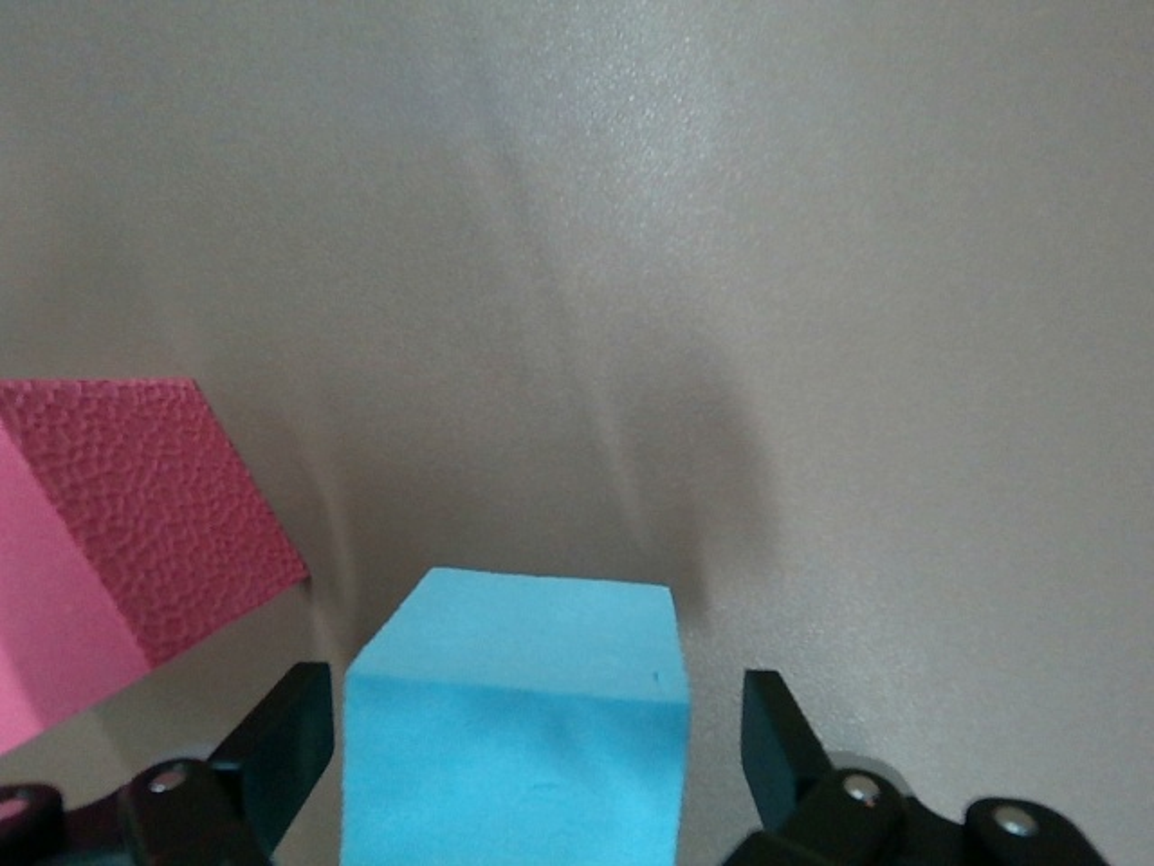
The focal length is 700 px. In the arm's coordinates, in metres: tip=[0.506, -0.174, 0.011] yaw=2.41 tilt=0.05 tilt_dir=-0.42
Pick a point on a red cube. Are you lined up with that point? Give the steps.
Red cube: pixel (164, 504)
Spot straight below the gripper: (538, 705)
Offset right in the image ≈ -0.075 m
Offset up in the image ≈ 0.052 m
Image right, in the arm's axes = (cos(yaw), sin(yaw)) = (cos(2.41), sin(2.41)) = (-0.744, 0.668)
Image up, in the arm's axes = (-sin(yaw), cos(yaw)) = (-0.668, -0.744)
Move = offset right * image right + offset up * image up = -0.075 * (-0.744, 0.668) + 0.052 * (-0.668, -0.744) = (0.021, -0.089) m
New position = tip + move = (0.506, -0.174) + (0.021, -0.089) = (0.527, -0.263) m
Length of the move = sqrt(0.021^2 + (-0.089)^2) = 0.091 m
Lined up (within 0.02 m)? 0.091 >= 0.02, so no
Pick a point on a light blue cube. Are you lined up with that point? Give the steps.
Light blue cube: pixel (523, 704)
Spot straight below the gripper: (538, 705)
Offset right in the image ≈ 0.003 m
Offset up in the image ≈ 0.020 m
Image right, in the arm's axes = (cos(yaw), sin(yaw)) = (cos(2.41), sin(2.41)) = (-0.744, 0.668)
Image up, in the arm's axes = (-sin(yaw), cos(yaw)) = (-0.668, -0.744)
Move = offset right * image right + offset up * image up = 0.003 * (-0.744, 0.668) + 0.020 * (-0.668, -0.744) = (-0.016, -0.013) m
New position = tip + move = (0.506, -0.174) + (-0.016, -0.013) = (0.490, -0.187) m
Length of the move = sqrt((-0.016)^2 + (-0.013)^2) = 0.021 m
Lined up (within 0.02 m)? 0.021 >= 0.02, so no
